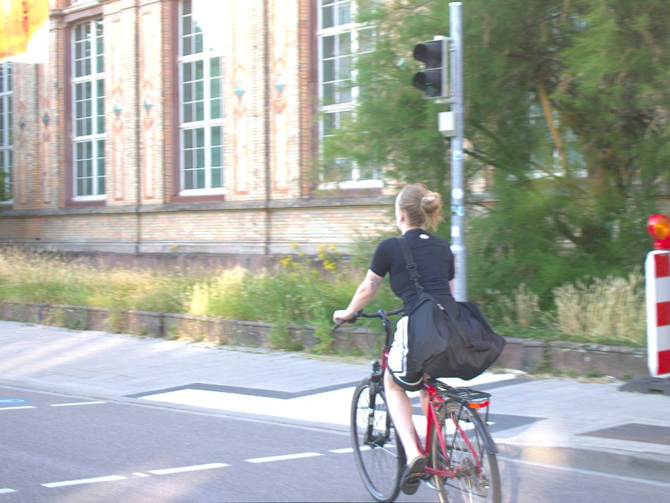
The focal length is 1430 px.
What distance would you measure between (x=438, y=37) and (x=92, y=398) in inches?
201

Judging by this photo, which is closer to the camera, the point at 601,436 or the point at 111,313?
the point at 601,436

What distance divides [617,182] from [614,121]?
1.64 meters

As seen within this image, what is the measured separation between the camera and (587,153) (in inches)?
644

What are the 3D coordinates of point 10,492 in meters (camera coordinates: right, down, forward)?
(-1.94, 1.43, 8.55)

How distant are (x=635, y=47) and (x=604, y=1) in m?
0.81

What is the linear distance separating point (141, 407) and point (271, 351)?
3831mm

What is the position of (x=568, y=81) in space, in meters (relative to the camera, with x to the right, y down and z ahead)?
(2.70, -1.95, 16.61)

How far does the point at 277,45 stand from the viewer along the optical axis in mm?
26904

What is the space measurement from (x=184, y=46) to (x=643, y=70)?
1786 centimetres

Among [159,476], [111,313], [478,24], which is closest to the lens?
[159,476]

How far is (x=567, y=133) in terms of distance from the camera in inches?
626

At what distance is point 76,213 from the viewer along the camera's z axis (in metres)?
33.7

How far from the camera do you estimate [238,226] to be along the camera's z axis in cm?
2819

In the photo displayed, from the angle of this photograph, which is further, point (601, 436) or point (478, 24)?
point (478, 24)

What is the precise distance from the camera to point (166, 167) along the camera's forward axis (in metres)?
30.5

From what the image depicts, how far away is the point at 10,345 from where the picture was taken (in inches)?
733

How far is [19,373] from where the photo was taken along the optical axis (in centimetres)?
1612

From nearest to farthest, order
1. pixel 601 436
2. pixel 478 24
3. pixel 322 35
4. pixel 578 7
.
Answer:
pixel 601 436 → pixel 578 7 → pixel 478 24 → pixel 322 35

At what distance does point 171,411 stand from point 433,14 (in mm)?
5959

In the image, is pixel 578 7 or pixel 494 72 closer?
pixel 578 7

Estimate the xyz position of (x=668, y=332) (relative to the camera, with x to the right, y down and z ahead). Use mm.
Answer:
(2745, 661, 11831)

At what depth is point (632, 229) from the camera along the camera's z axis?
14200 mm
